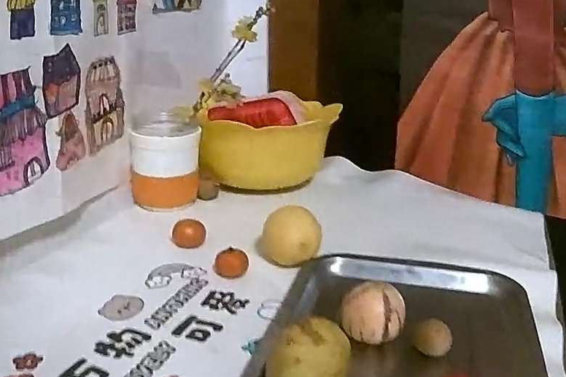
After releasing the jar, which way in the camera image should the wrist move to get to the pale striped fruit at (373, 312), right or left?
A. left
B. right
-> B.
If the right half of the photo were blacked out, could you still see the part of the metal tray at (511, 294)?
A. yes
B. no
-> B.
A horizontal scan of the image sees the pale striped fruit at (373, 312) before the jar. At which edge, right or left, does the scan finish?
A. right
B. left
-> B.
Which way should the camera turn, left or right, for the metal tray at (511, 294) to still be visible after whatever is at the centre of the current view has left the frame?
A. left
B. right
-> B.
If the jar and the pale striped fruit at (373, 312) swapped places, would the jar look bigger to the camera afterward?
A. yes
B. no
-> A.
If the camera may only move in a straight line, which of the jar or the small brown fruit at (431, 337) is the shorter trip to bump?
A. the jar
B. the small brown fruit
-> B.
